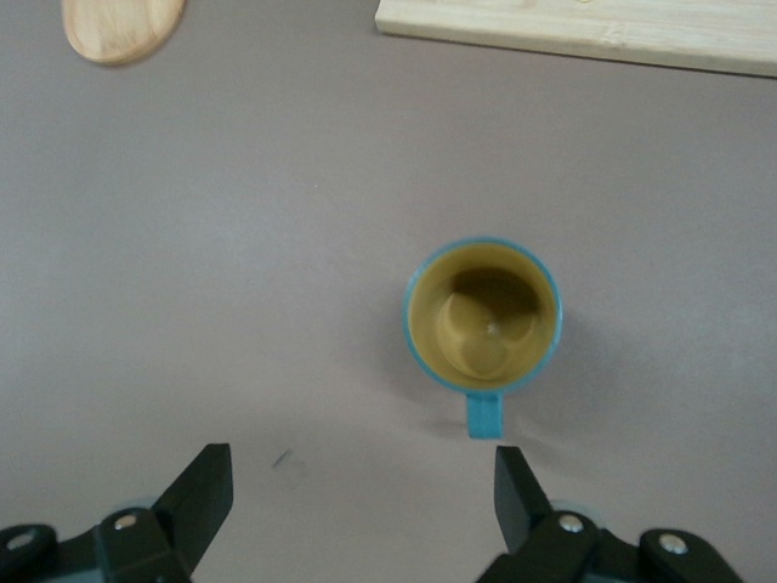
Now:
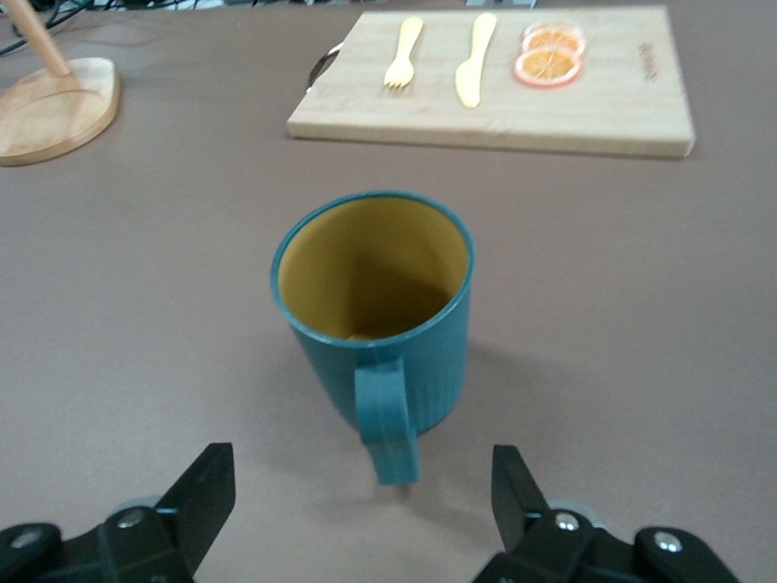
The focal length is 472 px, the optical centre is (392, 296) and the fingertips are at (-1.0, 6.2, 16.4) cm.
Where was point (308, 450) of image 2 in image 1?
[419, 383]
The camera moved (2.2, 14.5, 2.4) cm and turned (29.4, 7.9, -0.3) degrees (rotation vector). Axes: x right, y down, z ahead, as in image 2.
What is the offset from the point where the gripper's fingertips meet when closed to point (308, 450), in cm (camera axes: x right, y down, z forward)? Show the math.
Same point in image 1: (419, 383)
Lens distortion: small
Without the rotation = (419, 383) rotated by (-29.4, -7.9, 0.3) degrees = (349, 691)
Parallax in y = 691 - 450 = 241 px
Pixels from centre = 691 - 296 = 395 px
Depth = (focal length · move down - pixels from centre · move ahead) / parallax = (472 · 14.5 - 395 · 2.4) / 241 = (6844 - 948) / 241 = 5896 / 241 = 24.5 cm
Right of the camera = (x - centre x) · depth / focal length = (308 - 392) · 24.5 / 472 = -4.4 cm
Down from the camera = (y - centre y) · depth / focal length = (450 - 296) · 24.5 / 472 = 8.0 cm
From the fingertips = (right, down, depth) - fingertips = (-4.4, 8.0, 24.5) - (-1.0, 6.2, 16.4) = (-3.4, 1.8, 8.1) cm
Between the fingers? no
